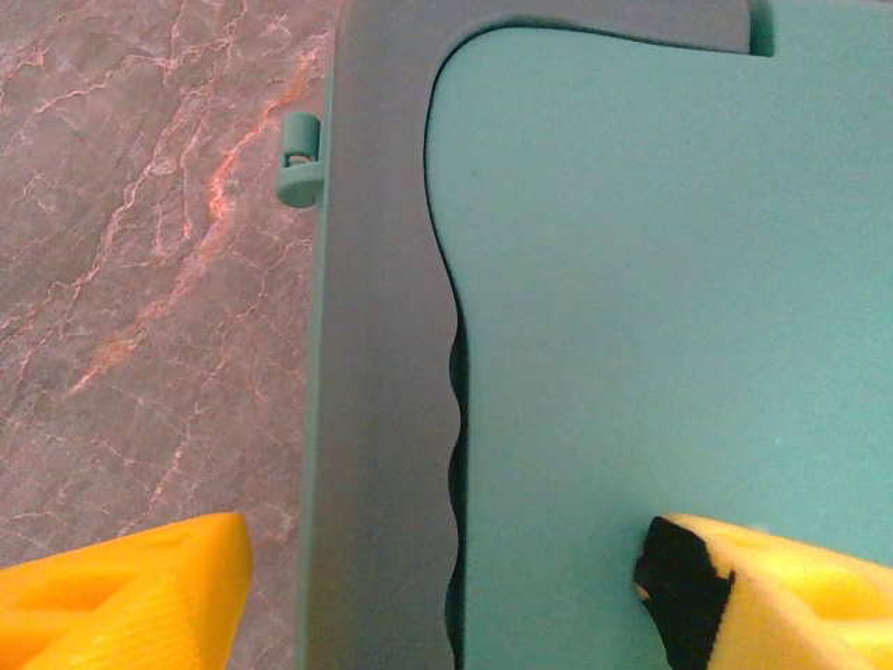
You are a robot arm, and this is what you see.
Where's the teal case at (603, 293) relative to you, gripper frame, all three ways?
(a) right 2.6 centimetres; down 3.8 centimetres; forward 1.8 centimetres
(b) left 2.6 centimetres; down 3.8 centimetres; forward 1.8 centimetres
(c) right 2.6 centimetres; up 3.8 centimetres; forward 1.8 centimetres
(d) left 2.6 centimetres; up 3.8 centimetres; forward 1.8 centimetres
(c) right 2.6 centimetres; up 3.8 centimetres; forward 1.8 centimetres
